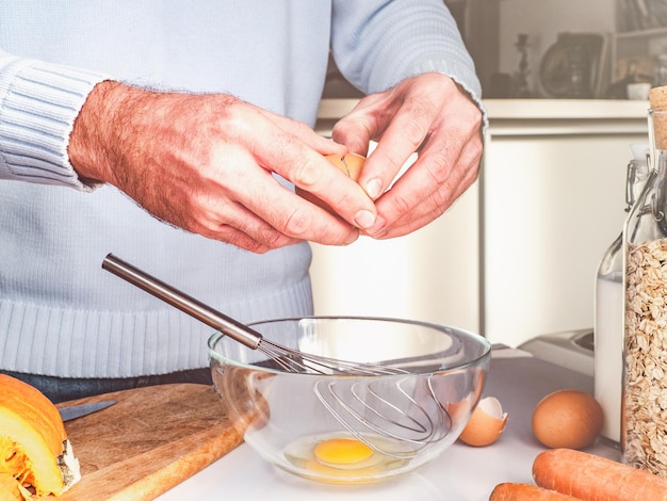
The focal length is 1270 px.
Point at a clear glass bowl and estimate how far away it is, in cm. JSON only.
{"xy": [350, 402], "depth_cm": 84.9}
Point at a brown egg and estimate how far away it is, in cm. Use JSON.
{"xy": [345, 167], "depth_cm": 97.5}
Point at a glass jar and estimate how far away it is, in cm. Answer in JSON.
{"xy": [615, 308], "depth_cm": 93.5}
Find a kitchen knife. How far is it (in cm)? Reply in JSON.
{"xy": [83, 409], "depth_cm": 103.1}
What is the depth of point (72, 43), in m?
1.14
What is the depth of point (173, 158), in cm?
88.0
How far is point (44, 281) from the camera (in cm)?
117.8
